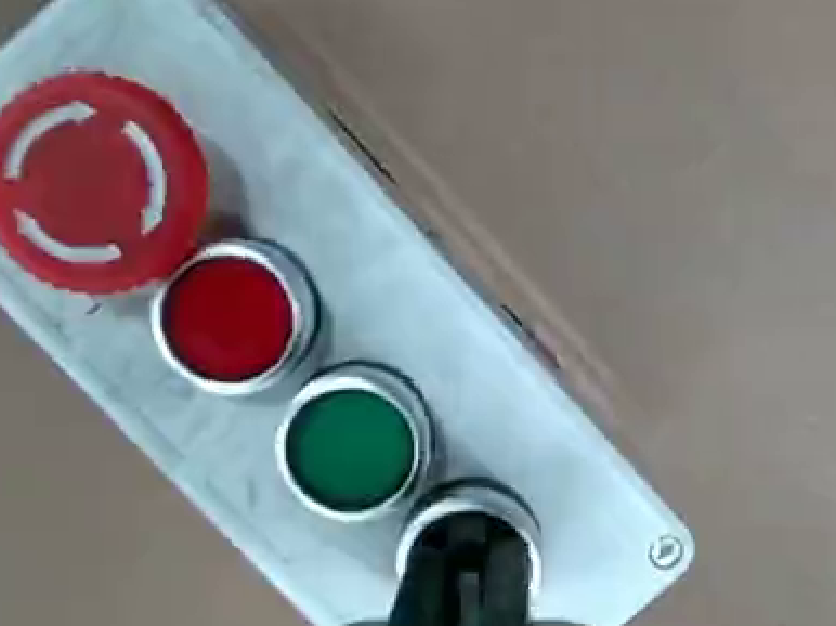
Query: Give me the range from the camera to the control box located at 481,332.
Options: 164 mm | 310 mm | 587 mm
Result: 164 mm
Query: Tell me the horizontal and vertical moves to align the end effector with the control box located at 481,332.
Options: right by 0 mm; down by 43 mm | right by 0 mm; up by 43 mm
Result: right by 0 mm; up by 43 mm
